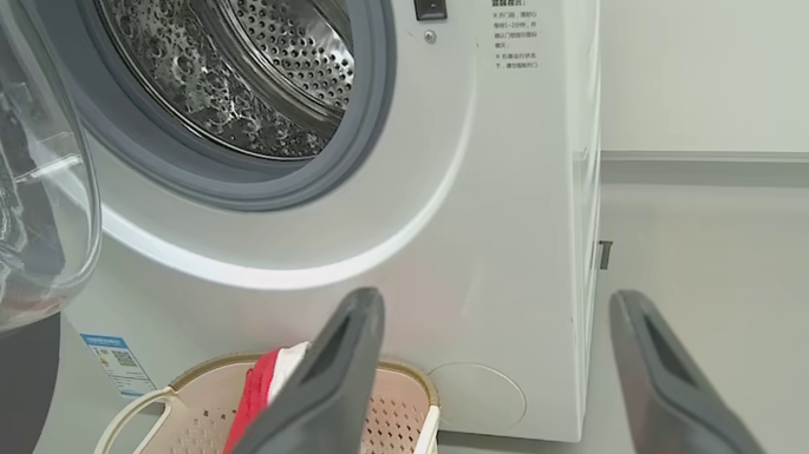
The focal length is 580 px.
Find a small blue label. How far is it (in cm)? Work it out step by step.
Position in the image: (115, 362)
Opposite edges: (99, 335), (142, 395)
Size in pixels = sqrt((142 - 99)^2 + (395 - 335)^2) = 74 px
True size: about 8.8 cm
Distance from the camera = focal length * true size / size in pixels = 580 * 8.8 / 74 = 69.0 cm
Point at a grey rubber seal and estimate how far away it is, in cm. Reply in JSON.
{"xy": [382, 66], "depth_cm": 41.5}
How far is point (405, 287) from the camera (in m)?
0.502
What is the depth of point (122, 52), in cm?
50.3
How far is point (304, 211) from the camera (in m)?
0.498
